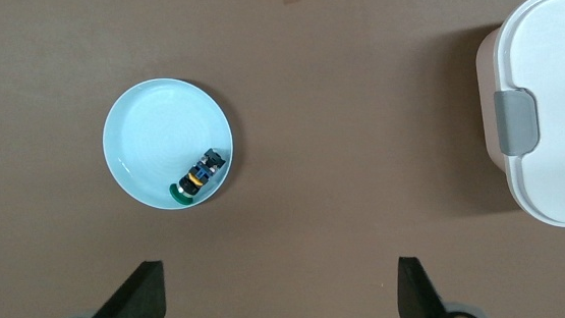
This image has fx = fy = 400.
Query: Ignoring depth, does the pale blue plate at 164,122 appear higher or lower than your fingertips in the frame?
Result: Higher
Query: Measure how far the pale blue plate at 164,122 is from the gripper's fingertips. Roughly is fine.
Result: Roughly 17 in
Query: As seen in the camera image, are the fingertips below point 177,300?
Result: No
